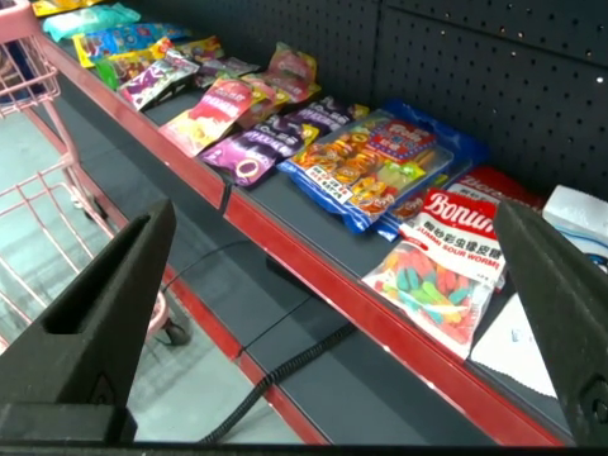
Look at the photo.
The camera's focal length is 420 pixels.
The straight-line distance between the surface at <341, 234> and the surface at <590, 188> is 12.5 in.
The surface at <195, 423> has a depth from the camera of 33.8 in.
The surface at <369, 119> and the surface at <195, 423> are 27.1 in apart.
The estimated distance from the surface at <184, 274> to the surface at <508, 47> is 31.4 in.
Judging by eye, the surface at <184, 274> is 39.3 in from the camera.
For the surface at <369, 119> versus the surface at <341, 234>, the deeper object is the surface at <369, 119>.
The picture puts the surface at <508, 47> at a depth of 19.8 in.
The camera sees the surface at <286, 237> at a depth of 20.2 in.
